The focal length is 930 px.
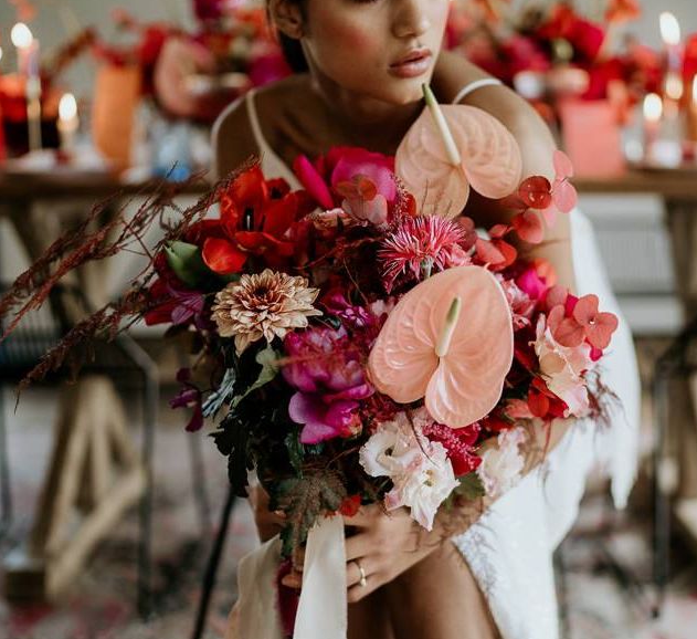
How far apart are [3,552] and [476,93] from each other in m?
2.00

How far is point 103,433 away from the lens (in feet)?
8.28

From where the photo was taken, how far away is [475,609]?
1152 mm

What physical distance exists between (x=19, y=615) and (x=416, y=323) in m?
1.76

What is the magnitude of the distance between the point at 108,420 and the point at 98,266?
1.43 ft

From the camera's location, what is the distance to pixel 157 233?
392cm

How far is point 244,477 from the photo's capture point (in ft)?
3.11

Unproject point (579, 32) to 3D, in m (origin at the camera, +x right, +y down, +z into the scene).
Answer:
(0.61, -0.75, 2.43)

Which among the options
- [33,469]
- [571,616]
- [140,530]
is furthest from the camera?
[33,469]

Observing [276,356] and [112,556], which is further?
[112,556]

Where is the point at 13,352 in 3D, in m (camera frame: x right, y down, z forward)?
(-0.79, 0.08, 2.20)

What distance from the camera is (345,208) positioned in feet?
3.07

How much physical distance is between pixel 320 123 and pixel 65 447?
1348 mm

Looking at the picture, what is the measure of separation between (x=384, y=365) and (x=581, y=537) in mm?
1904

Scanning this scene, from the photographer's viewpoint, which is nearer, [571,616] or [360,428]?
[360,428]

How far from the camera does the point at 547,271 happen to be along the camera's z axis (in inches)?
41.8

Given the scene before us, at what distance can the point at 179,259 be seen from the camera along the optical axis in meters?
0.98

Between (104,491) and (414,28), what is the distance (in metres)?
1.88

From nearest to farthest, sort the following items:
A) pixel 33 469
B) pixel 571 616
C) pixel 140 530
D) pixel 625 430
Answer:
pixel 625 430, pixel 571 616, pixel 140 530, pixel 33 469

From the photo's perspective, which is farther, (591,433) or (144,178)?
(144,178)

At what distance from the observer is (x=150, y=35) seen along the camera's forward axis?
261cm

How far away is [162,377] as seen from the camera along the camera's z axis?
3870mm

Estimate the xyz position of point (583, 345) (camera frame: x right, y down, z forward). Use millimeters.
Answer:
(245, 27, 969)
